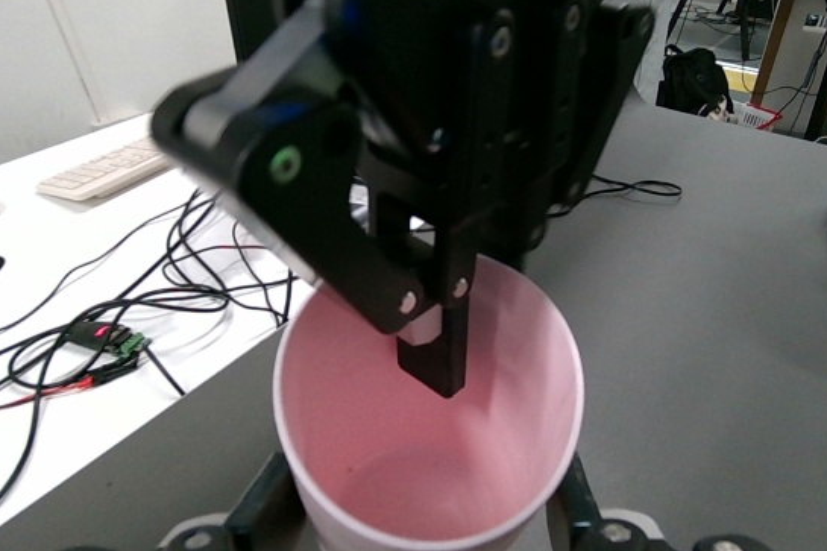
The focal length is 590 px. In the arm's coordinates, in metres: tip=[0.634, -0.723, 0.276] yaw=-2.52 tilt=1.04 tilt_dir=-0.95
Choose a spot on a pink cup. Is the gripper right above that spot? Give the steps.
Pink cup: pixel (419, 484)
Spot straight below the gripper: (430, 548)
Error right in the image: about -0.005 m
Error up in the image: about 0.019 m
Image right, in the arm's axes = (cos(yaw), sin(yaw)) = (cos(-2.52), sin(-2.52)) = (-0.813, -0.582)
Image up, in the arm's axes = (-sin(yaw), cos(yaw)) = (0.582, -0.813)
Move = error right * image right + error up * image up = -0.005 * (-0.813, -0.582) + 0.019 * (0.582, -0.813) = (0.015, -0.013) m
New position = tip + move = (0.634, -0.723) + (0.015, -0.013) = (0.649, -0.736) m
Length of the move = sqrt(0.015^2 + (-0.013)^2) = 0.01985 m
Lined up (within 0.02 m)? 0.01985 < 0.02, so yes
